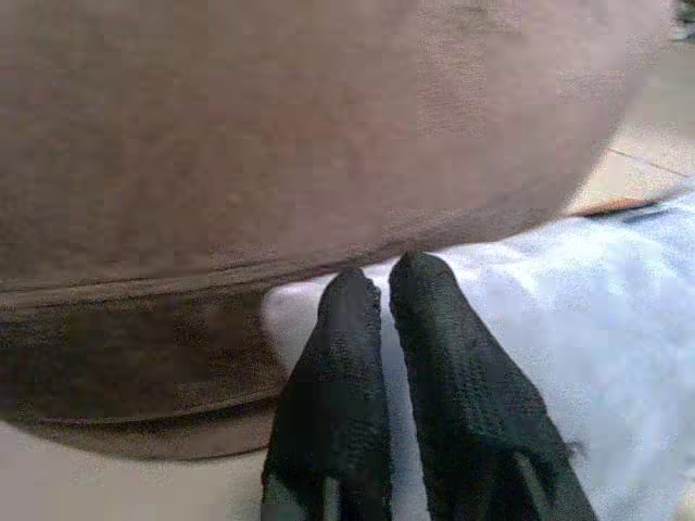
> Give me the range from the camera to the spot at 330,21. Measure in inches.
7.4 inches
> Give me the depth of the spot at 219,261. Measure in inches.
6.5 inches
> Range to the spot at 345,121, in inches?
7.0 inches
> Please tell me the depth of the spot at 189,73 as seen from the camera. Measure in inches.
6.8 inches
